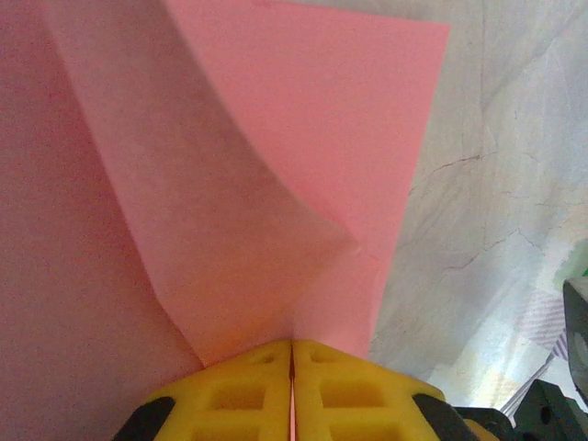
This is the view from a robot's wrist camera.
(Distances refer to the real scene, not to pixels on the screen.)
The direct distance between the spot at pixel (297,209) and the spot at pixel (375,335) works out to 7.0 cm.
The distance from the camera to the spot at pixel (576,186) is 22.2 cm.
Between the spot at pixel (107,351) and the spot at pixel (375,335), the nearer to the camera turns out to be the spot at pixel (107,351).
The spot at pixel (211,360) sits 7.8 cm from the camera.
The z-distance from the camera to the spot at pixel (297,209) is 7.6 cm.
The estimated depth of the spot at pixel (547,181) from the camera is 17.9 cm.
